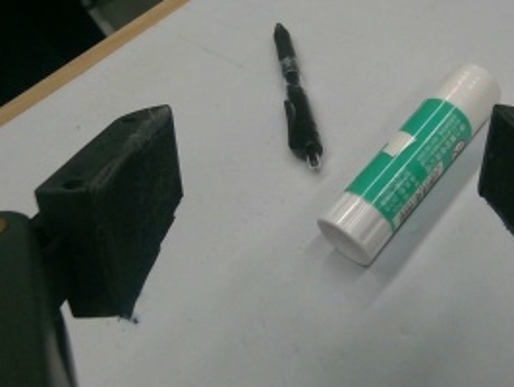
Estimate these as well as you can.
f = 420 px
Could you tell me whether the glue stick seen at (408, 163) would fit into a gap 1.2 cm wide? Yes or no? No.
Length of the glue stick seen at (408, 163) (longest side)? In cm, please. ~9.8 cm.
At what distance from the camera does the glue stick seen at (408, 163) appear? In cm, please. ~16.1 cm.
